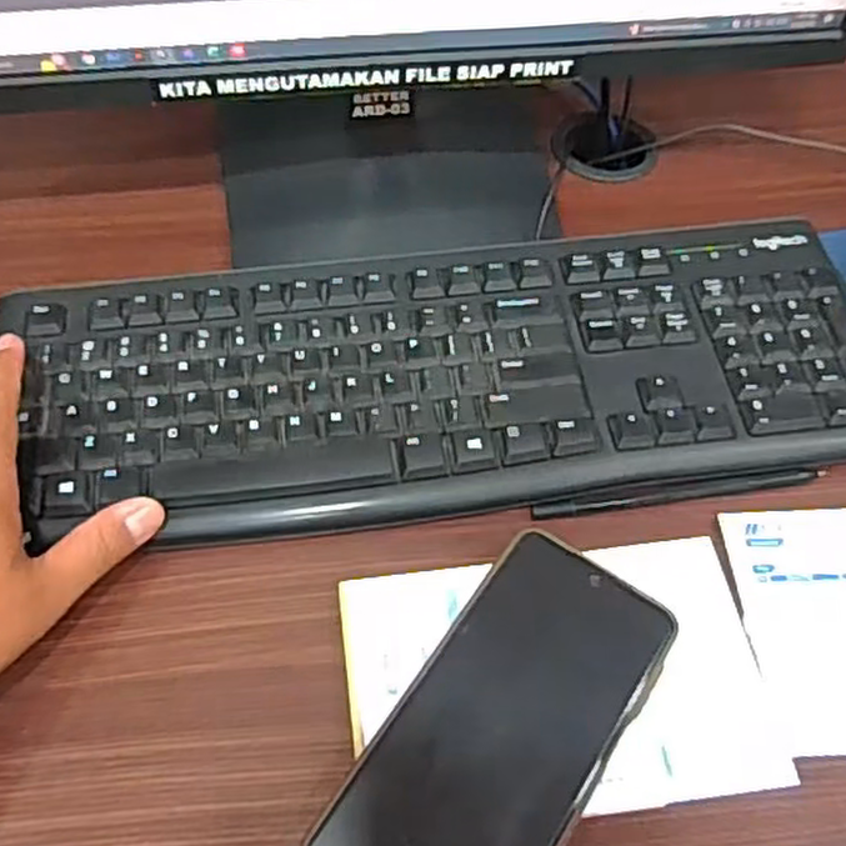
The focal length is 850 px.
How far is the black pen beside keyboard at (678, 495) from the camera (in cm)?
40.1
